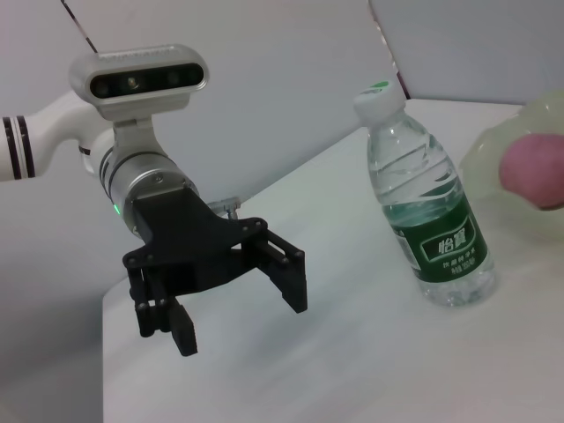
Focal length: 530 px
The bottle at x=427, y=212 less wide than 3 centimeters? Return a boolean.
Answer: false
